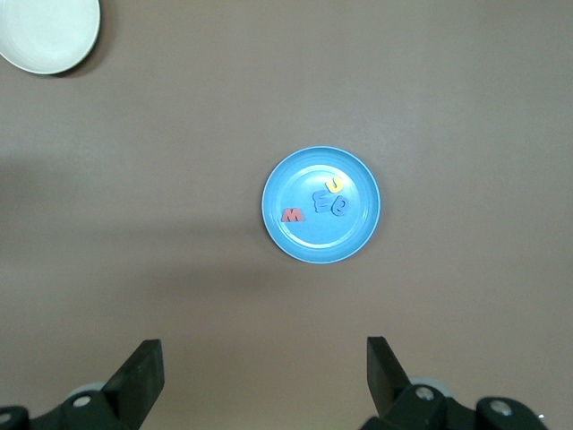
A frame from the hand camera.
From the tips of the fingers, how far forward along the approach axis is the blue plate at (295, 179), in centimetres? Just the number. 43.9
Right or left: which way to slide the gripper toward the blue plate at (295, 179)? right
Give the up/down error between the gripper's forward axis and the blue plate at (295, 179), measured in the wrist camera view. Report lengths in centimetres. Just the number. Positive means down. -7.2
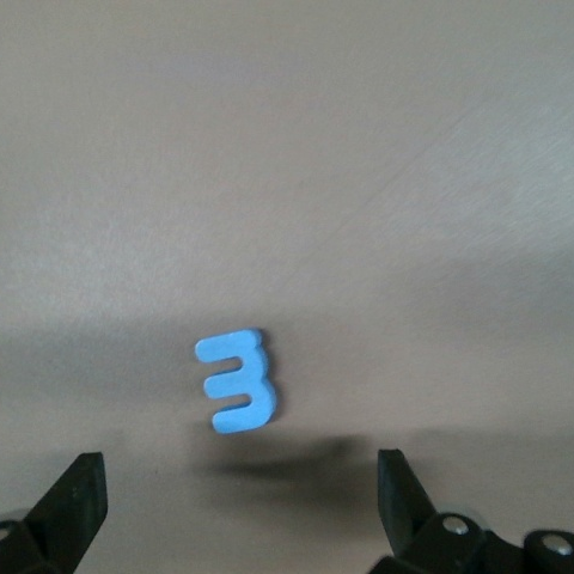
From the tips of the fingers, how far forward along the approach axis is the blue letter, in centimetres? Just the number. 1.6
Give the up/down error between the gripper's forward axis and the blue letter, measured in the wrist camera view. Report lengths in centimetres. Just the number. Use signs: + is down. -2.2
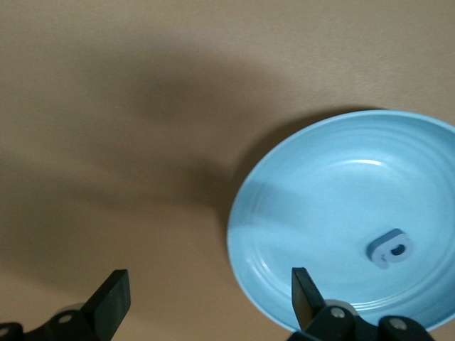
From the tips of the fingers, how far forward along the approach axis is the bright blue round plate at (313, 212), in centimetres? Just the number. 5.5
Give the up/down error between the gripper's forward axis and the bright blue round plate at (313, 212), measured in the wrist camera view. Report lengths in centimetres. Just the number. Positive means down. -2.1
